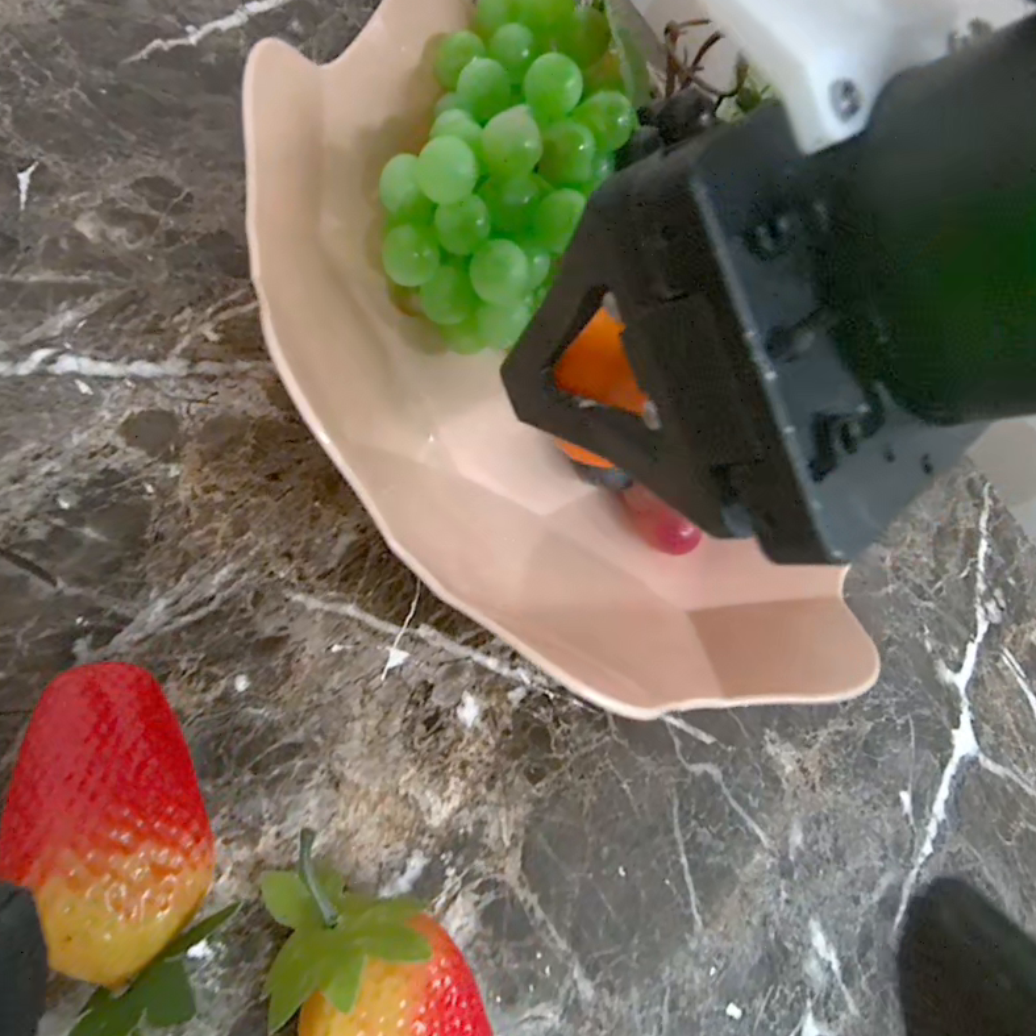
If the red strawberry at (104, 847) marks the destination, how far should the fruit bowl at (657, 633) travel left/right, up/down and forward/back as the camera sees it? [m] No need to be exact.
0.12 m to the left, then 0.02 m down, then 0.09 m back.
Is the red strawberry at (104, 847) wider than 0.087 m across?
No.
